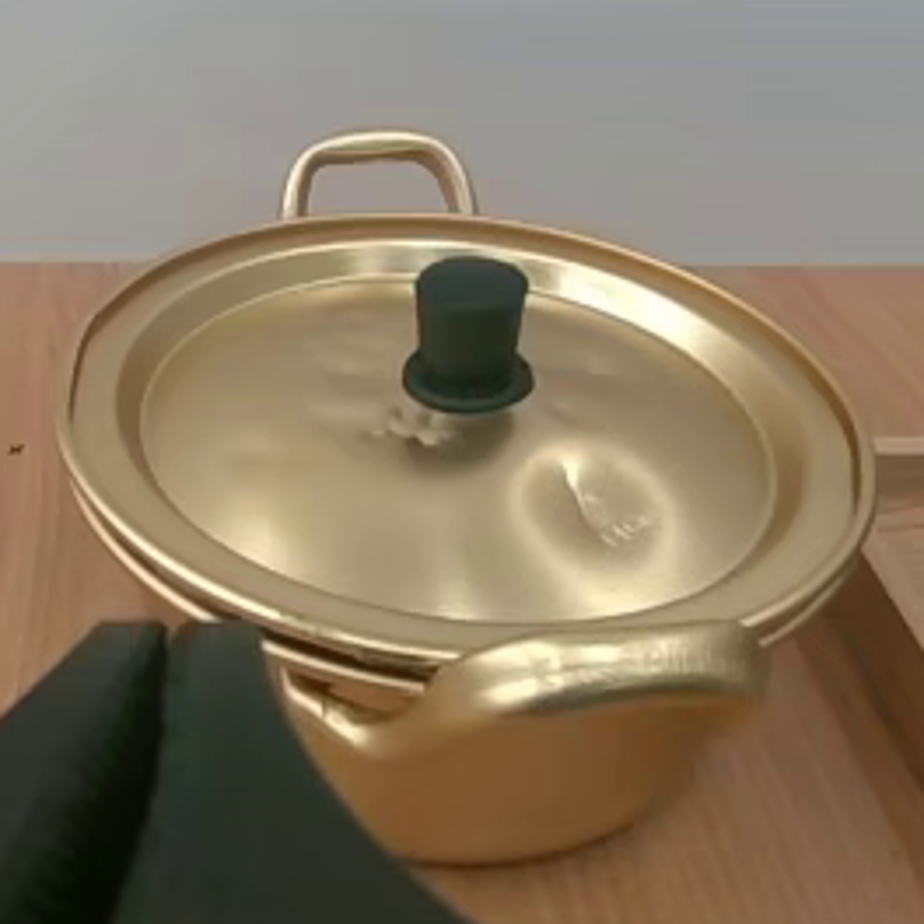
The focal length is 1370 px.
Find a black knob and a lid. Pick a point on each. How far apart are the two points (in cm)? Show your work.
Black knob: pixel (463, 372), depth ≈ 27.8 cm
Lid: pixel (404, 435), depth ≈ 27.0 cm
Difference in the image plane ≈ 1.8 cm
Depth difference = 27.8 - 27.0 = 0.8 cm
Distance = √(difference in the image plane² + depth difference²) = √(1.8² + 0.8²) = 2.0 cm
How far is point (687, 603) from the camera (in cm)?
23.5
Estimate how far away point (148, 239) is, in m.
0.48
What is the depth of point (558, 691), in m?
0.19
